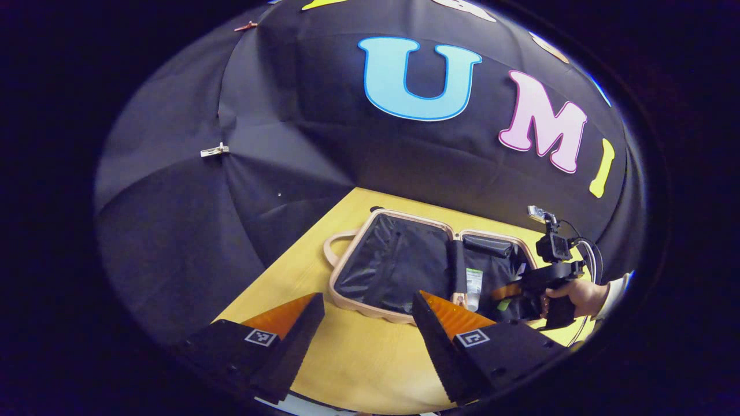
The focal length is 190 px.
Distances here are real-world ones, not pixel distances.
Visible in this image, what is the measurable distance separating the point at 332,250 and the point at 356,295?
0.17m

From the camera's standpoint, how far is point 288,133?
539mm

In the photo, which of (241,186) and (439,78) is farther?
(241,186)

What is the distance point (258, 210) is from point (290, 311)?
602 millimetres

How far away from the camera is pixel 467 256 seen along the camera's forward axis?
44.6 centimetres

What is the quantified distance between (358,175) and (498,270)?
573 millimetres

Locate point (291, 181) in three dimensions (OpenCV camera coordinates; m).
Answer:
(-0.287, -0.125, 0.624)

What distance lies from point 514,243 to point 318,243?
22.49 inches

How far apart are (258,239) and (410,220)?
22.07 inches

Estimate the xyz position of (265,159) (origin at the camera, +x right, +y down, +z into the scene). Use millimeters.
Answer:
(-350, -198, 526)

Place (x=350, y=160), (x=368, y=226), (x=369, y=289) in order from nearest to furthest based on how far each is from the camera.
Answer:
(x=369, y=289) → (x=368, y=226) → (x=350, y=160)

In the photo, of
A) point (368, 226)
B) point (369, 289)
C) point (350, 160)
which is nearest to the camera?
point (369, 289)

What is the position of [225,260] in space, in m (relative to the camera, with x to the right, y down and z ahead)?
(-0.513, 0.199, 0.491)

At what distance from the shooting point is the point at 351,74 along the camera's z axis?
1.248 feet

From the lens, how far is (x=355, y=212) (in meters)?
0.59

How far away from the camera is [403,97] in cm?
39.5

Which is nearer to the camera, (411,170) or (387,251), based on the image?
(387,251)

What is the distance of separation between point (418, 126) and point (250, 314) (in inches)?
25.45

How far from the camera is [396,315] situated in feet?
0.89

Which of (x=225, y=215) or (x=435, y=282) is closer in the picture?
(x=435, y=282)

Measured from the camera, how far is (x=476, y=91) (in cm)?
32.3

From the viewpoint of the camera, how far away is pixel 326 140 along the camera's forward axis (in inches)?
22.37

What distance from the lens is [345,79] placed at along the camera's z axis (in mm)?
395
